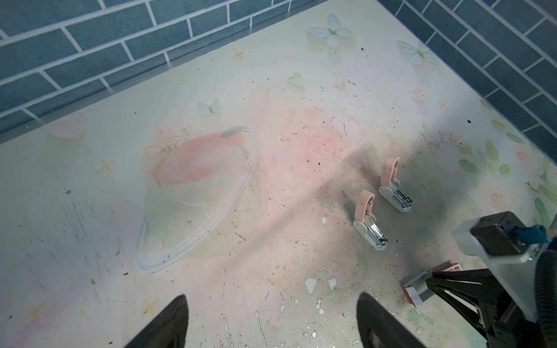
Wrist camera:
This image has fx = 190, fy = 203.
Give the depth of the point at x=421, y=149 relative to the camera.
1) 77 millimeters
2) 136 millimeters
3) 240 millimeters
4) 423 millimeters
4)
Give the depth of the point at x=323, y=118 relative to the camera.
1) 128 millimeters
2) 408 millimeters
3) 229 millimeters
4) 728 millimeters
2)
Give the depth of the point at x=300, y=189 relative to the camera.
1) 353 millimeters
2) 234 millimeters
1)
